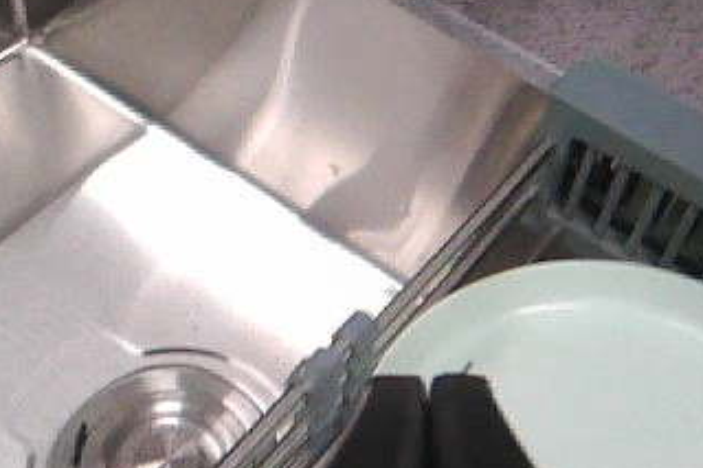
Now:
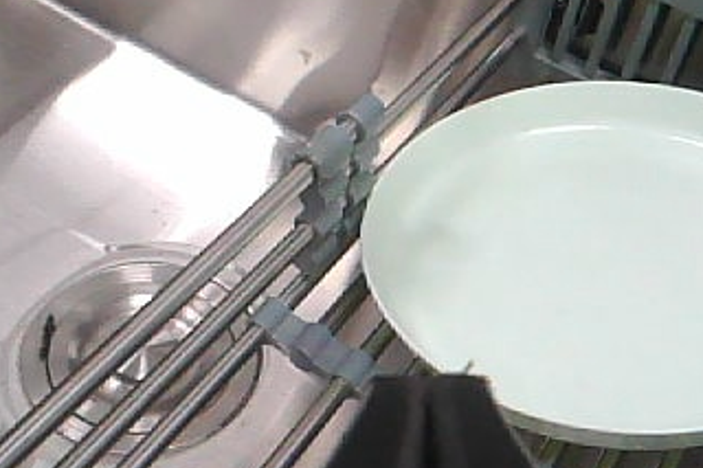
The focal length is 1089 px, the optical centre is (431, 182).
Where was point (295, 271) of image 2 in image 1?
[293, 460]
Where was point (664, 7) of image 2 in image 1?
[668, 193]
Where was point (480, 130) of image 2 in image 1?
[485, 305]
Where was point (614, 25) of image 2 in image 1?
[622, 198]
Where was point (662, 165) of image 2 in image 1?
[655, 358]
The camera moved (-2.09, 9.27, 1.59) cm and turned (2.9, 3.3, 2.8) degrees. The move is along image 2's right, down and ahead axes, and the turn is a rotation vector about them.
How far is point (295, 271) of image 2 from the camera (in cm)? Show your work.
Match in image 1: (293, 460)
Lens distortion: small
With the camera's turn undone = (293, 460) rotated by (-2.9, -3.3, -2.8) degrees = (242, 530)
Parallax in y = 530 - 271 = 259 px
Pixels from centre = 530 - 182 = 348 px
Depth = (focal length * move down - pixels from centre * move ahead) / parallax = (1089 * 9.27 - 348 * 1.59) / 259 = (10095.03 - 553.32) / 259 = 9541.71 / 259 = 36.8 cm
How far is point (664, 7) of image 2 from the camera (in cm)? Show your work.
Match in image 1: (668, 193)
Lens distortion: small
With the camera's turn undone = (668, 193) rotated by (-2.9, -3.3, -2.8) degrees = (605, 238)
Parallax in y = 238 - 7 = 231 px
Pixels from centre = 238 - 182 = 56 px
Depth = (focal length * move down - pixels from centre * move ahead) / parallax = (1089 * 9.27 - 56 * 1.59) / 231 = (10095.03 - 89.04) / 231 = 10005.99 / 231 = 43.3 cm
